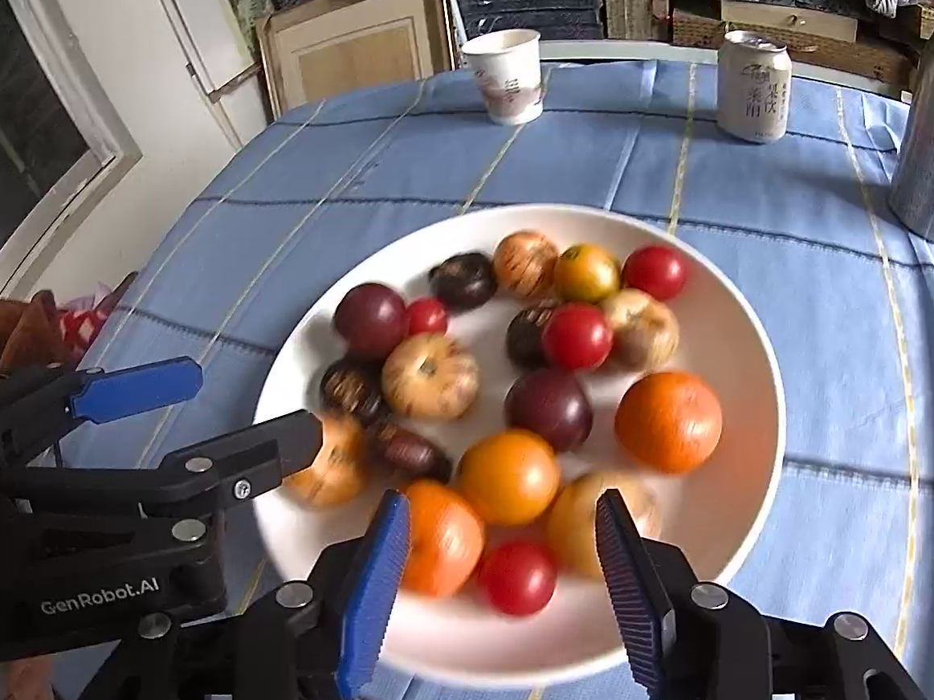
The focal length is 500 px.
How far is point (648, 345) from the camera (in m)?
0.22
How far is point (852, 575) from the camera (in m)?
0.17
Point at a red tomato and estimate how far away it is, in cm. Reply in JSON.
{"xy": [517, 574], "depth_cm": 17.4}
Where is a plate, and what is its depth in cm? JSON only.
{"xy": [713, 509], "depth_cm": 18.6}
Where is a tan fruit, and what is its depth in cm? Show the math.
Position in the image: (428, 375)
Edges: (381, 375), (478, 375)
Span in pixels = 478 - 381 = 97 px
Real span ≈ 4.7 cm
Distance = focal length × real span / span in pixels = 500 × 4.7 / 97 = 24.2 cm
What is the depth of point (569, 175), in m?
0.37
